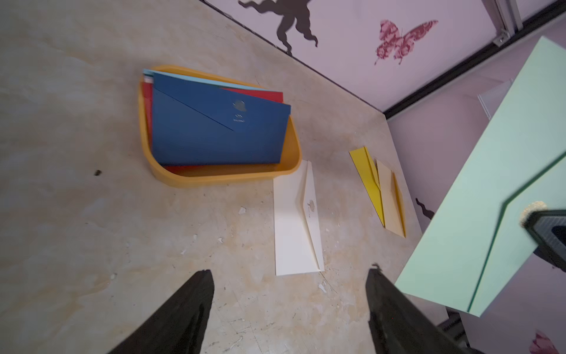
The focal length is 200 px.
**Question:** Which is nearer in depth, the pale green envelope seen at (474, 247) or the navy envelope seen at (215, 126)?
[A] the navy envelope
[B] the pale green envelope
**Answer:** B

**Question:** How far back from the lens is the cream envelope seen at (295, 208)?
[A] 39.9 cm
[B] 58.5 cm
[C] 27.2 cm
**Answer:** A

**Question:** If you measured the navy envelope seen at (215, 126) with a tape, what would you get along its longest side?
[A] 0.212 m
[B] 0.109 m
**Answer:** A

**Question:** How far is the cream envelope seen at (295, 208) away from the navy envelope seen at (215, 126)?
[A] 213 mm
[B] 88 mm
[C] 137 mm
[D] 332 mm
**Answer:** A

